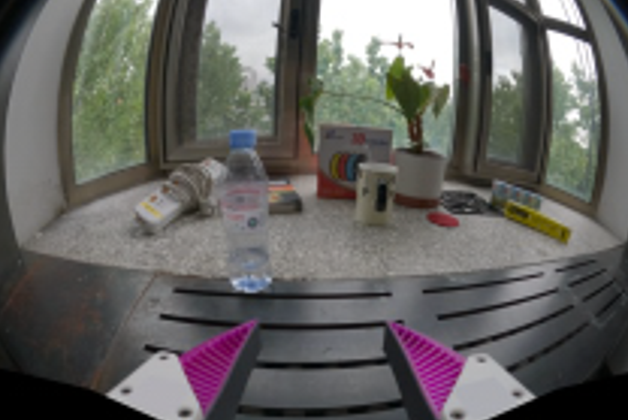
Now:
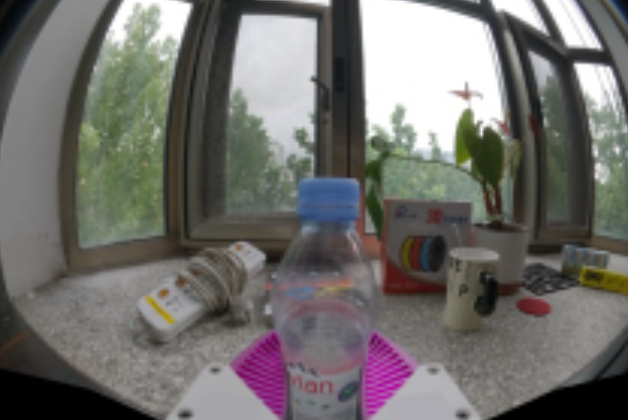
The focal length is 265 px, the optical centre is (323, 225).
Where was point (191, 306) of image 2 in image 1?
[173, 205]
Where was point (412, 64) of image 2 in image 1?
[366, 13]
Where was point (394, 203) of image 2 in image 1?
[325, 127]
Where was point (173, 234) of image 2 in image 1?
[153, 160]
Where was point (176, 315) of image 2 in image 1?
[163, 211]
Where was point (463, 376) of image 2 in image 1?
[355, 250]
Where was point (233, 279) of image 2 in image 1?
[203, 185]
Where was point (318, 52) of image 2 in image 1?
[281, 2]
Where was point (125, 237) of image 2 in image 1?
[113, 168]
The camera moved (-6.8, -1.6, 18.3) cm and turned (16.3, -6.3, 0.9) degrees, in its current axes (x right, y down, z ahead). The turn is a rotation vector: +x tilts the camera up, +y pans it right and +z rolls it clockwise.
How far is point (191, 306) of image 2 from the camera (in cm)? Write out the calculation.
In image 1: (173, 205)
Lens distortion: too large to triangulate
Depth ≈ 38.3 cm
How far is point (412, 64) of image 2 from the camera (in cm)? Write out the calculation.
In image 1: (366, 13)
Lens distortion: too large to triangulate
Depth ≈ 81.1 cm
